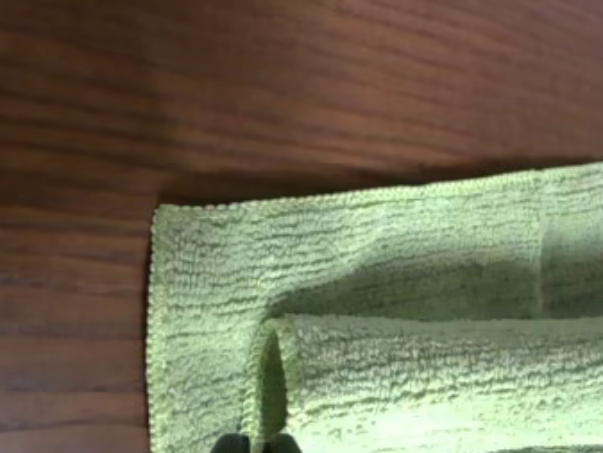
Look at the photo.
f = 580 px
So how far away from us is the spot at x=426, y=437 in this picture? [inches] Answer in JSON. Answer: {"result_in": 6.2}
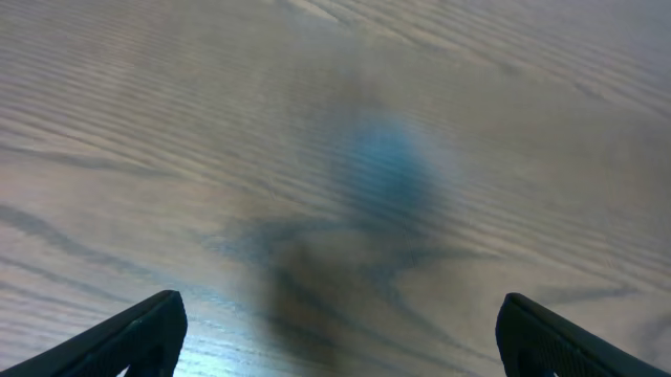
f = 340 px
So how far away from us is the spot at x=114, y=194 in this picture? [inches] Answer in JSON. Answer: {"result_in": 8.8}
